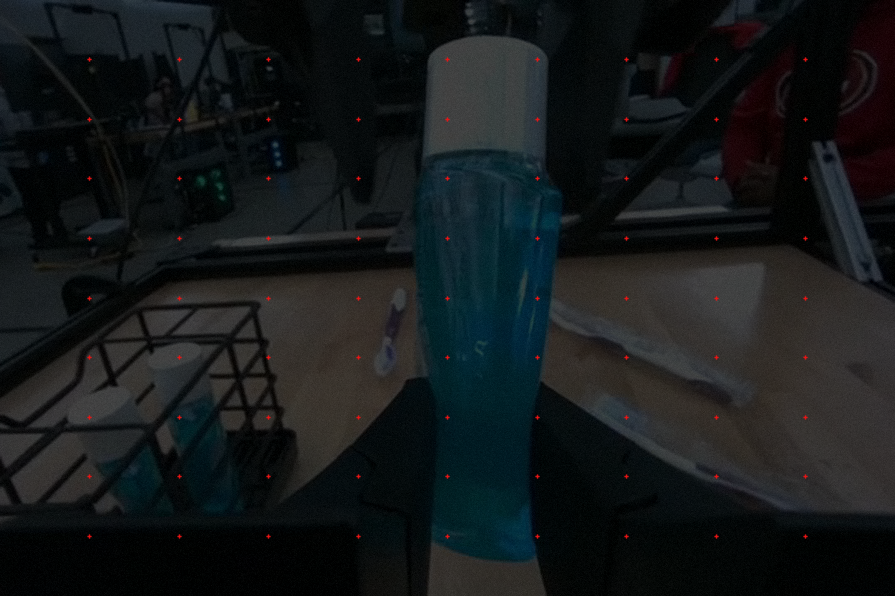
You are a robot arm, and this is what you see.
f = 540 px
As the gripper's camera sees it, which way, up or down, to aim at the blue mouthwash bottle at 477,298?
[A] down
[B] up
B
